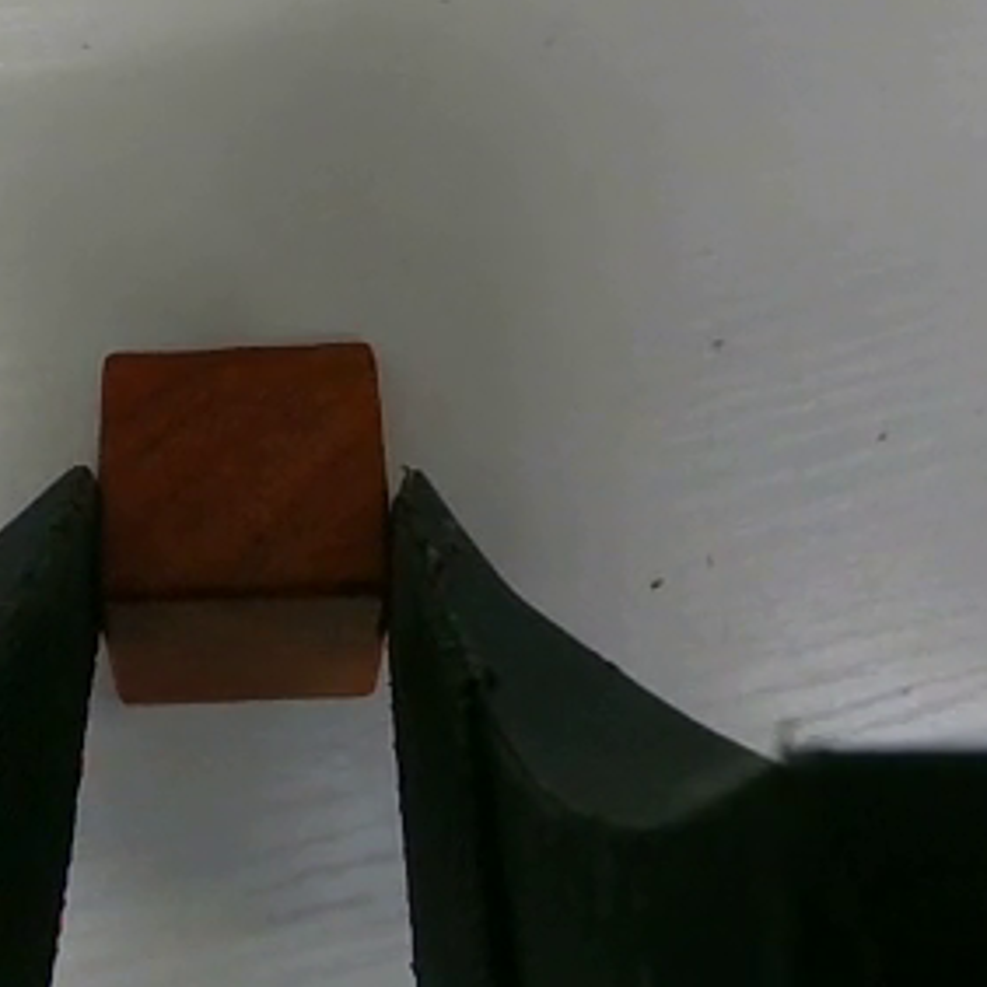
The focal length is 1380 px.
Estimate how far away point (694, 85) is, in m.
0.15
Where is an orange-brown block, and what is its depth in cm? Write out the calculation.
Pixel: (246, 495)
Edges: (236, 352), (252, 699)
Apparent span = sqrt((252 - 236)^2 + (699 - 352)^2) = 347 px
Physical span: about 3.8 cm
Depth = focal length * physical span / apparent span = 1380 * 3.8 / 347 = 15.1 cm
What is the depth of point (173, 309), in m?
0.15
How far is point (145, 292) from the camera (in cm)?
14.6
